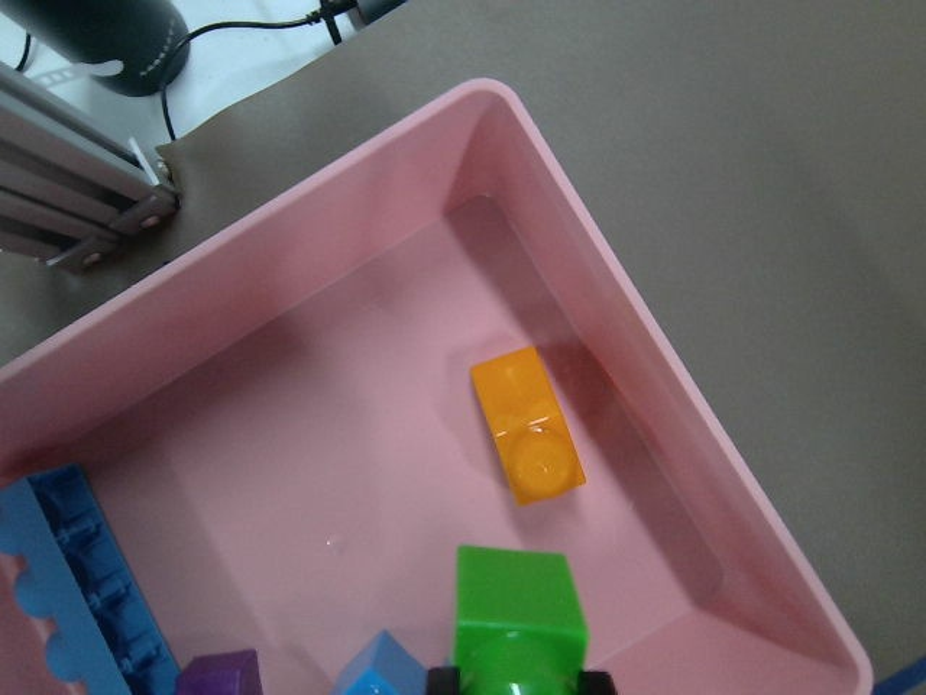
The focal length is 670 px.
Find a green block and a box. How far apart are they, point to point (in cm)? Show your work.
Green block: pixel (523, 633), depth ≈ 14.8 cm
Box: pixel (265, 409), depth ≈ 32.7 cm
Gap across the image ≈ 11.5 cm
Depth gap = 32.7 - 14.8 = 17.9 cm
Straight-line distance = √(gap across the image² + depth gap²) = √(11.5² + 17.9²) = 21.3 cm
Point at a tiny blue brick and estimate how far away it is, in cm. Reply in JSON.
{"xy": [384, 669], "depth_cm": 28.8}
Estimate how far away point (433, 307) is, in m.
0.325
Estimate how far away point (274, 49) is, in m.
0.445
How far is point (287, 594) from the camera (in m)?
0.323
